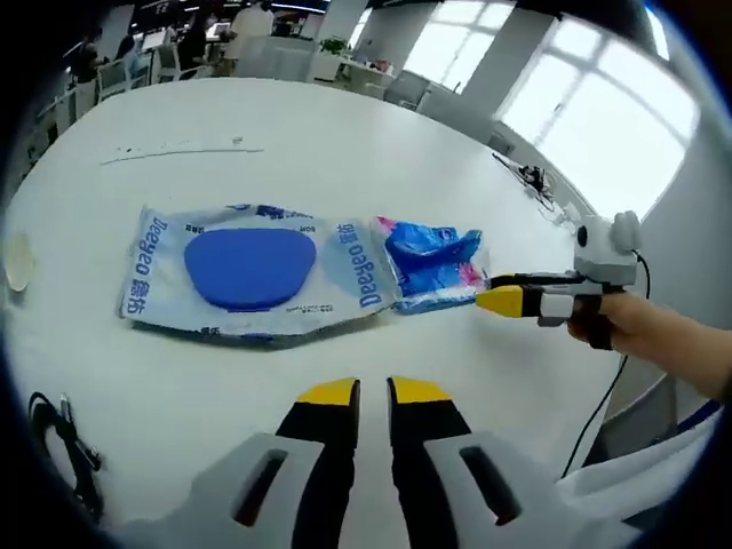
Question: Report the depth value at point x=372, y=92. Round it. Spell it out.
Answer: Two hundred twenty-eight centimetres.

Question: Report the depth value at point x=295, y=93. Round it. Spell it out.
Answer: Fifty-one centimetres.

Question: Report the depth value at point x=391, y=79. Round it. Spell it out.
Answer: Two hundred thirty-nine centimetres.

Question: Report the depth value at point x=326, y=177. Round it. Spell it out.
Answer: Twenty-nine centimetres.

